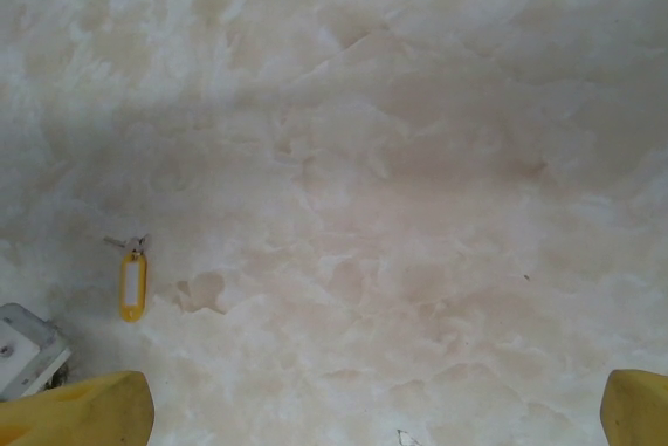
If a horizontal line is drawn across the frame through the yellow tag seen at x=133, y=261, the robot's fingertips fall below it.
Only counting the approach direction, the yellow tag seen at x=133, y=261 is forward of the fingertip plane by 8 inches.
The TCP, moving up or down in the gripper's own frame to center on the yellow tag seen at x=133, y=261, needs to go 4 inches down.
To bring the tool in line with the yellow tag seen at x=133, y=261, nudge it left.
